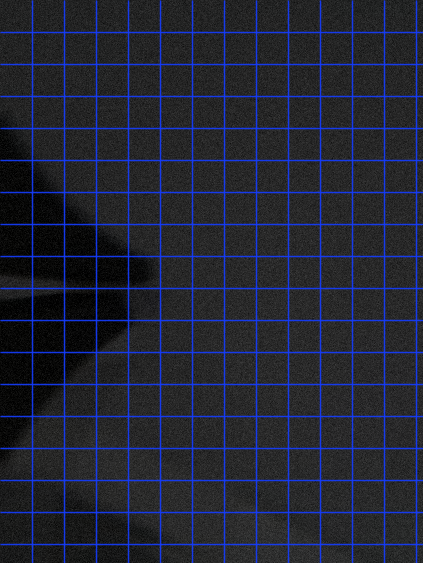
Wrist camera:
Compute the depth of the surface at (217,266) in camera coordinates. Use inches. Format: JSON {"estimate_in": 15.1}
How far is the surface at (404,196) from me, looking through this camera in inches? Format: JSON {"estimate_in": 14.9}
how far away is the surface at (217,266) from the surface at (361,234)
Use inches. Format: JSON {"estimate_in": 4.9}
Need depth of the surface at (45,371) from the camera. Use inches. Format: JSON {"estimate_in": 2.9}
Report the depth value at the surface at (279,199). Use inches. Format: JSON {"estimate_in": 15.1}
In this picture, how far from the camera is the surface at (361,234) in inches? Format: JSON {"estimate_in": 15.3}
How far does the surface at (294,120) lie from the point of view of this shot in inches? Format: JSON {"estimate_in": 14.9}
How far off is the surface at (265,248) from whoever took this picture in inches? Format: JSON {"estimate_in": 15.2}
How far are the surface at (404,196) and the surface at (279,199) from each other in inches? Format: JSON {"estimate_in": 4.0}
